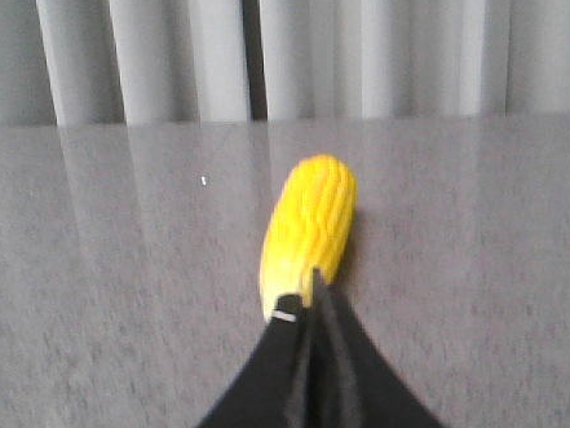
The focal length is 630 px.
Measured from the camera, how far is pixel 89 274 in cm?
42.0

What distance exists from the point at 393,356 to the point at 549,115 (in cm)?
51.4

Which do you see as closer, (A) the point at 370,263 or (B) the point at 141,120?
(A) the point at 370,263

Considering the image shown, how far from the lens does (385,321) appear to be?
35.1 cm

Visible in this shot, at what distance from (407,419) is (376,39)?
67.4 cm

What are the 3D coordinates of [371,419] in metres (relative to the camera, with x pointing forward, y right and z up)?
(0.075, 0.010, -0.023)

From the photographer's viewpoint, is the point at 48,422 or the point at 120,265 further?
the point at 120,265

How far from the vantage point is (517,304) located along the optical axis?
14.06 inches

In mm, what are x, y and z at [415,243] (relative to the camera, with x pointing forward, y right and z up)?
(434, 89, -20)

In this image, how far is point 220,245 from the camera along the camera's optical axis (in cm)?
45.0

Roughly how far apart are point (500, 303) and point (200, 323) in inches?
6.60

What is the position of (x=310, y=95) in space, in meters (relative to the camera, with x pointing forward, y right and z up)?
(0.763, 0.031, 0.144)

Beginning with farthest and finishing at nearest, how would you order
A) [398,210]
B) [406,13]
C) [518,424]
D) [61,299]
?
[406,13] > [398,210] > [61,299] > [518,424]

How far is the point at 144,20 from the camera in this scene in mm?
751

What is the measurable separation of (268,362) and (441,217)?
0.402m

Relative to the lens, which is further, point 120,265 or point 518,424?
point 120,265

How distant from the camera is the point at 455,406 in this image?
0.287 metres

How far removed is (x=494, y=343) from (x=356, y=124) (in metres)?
0.444

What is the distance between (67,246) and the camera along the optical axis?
464mm

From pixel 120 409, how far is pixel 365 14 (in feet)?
1.746

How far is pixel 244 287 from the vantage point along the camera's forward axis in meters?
0.393

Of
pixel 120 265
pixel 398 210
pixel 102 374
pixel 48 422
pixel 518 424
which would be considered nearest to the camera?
pixel 518 424

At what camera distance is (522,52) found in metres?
0.721
